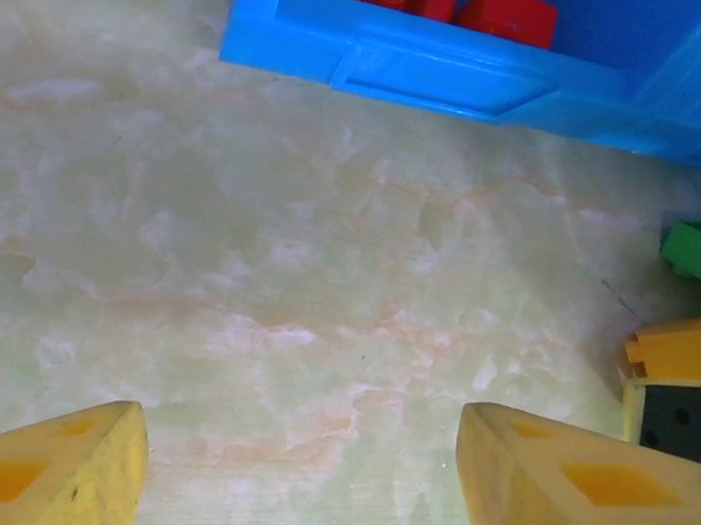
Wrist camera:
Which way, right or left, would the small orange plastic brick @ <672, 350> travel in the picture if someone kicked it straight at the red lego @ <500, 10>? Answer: left
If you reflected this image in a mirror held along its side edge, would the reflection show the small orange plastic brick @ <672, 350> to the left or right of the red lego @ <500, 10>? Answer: left
